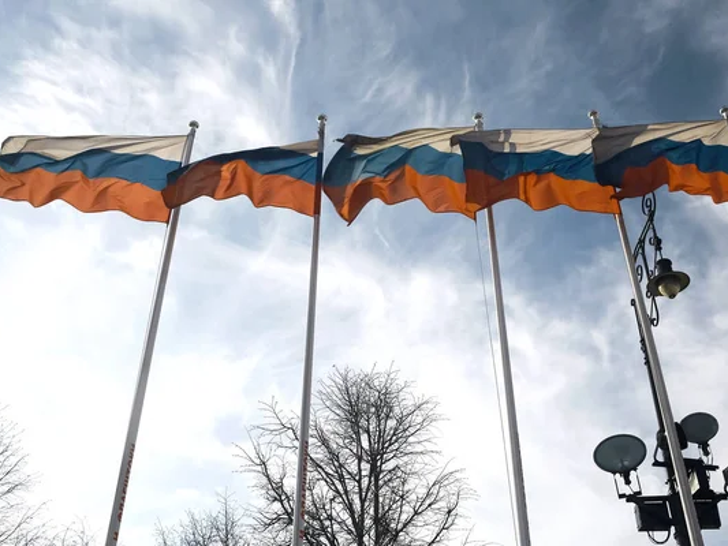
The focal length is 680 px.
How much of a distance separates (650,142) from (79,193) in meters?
9.82

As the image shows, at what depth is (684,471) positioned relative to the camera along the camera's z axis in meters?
8.01

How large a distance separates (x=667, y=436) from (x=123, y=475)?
7.13 meters

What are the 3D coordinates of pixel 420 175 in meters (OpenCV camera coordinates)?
(0.97, -1.69, 11.69)

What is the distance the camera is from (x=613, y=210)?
37.0ft

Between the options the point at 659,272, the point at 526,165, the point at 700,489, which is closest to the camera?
the point at 700,489

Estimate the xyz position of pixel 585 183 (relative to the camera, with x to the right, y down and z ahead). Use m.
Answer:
(3.75, -1.52, 11.42)

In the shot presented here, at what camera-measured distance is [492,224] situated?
11612mm

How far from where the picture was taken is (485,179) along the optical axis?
11.2 metres

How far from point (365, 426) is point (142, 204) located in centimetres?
1039

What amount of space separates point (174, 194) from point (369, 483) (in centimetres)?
1017

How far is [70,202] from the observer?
11.8 metres

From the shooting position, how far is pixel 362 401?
20.4 metres

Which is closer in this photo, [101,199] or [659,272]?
[659,272]

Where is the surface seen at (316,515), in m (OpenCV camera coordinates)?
(-1.23, 6.26, 17.53)

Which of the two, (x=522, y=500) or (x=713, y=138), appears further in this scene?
(x=713, y=138)

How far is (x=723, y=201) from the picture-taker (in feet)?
36.6

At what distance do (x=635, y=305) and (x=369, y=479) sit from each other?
33.2 feet

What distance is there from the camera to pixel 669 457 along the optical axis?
28.0ft

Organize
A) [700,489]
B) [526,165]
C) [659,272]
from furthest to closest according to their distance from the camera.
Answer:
[526,165] > [659,272] > [700,489]

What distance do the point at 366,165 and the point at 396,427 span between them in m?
10.1

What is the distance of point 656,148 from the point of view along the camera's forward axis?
1136 centimetres
